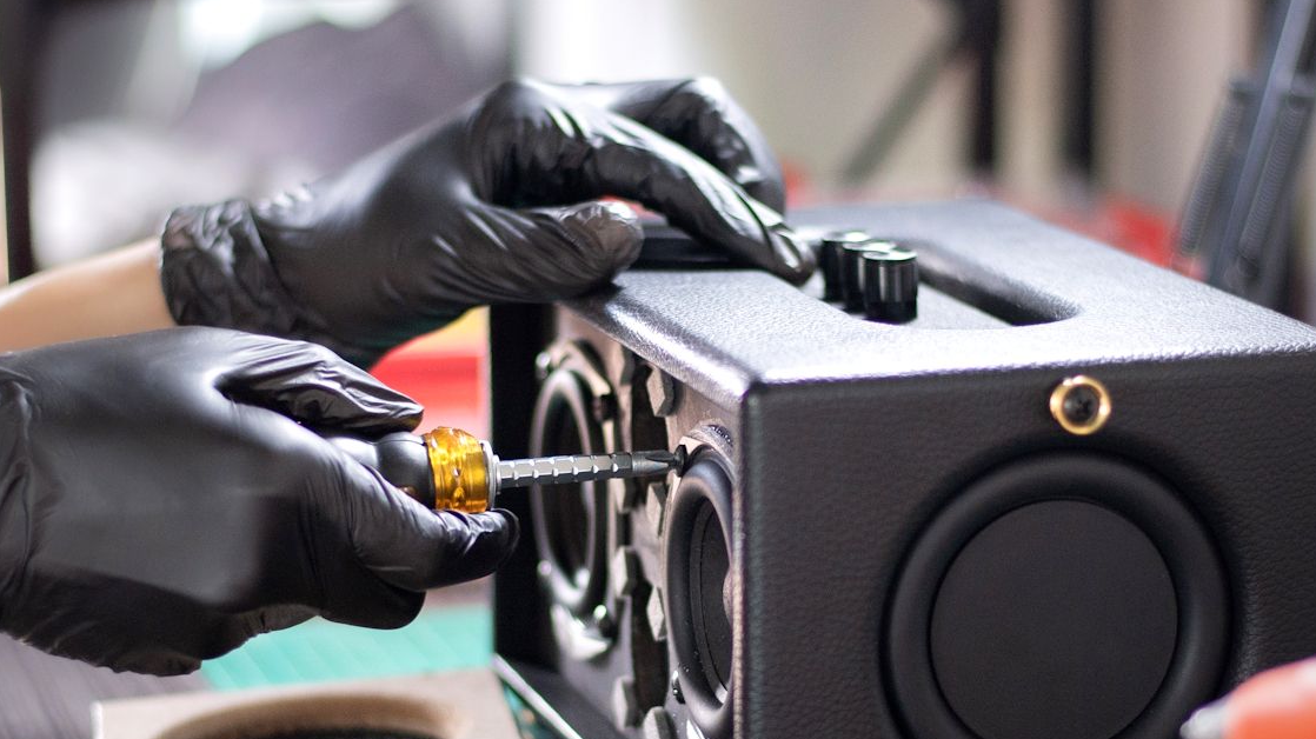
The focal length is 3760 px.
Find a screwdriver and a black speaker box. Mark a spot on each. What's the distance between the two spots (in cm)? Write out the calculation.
Screwdriver: pixel (482, 470), depth ≈ 107.9 cm
Black speaker box: pixel (929, 565), depth ≈ 102.5 cm
Offset across the image ≈ 12.7 cm
Depth offset = 107.9 − 102.5 = 5.4 cm
Total distance = √(offset across the image² + depth offset²) = √(12.7² + 5.4²) = 13.8 cm
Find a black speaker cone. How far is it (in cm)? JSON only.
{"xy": [1056, 632], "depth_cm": 104.5}
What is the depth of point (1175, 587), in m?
1.053
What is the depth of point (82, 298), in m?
1.288
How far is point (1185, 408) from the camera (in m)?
1.030
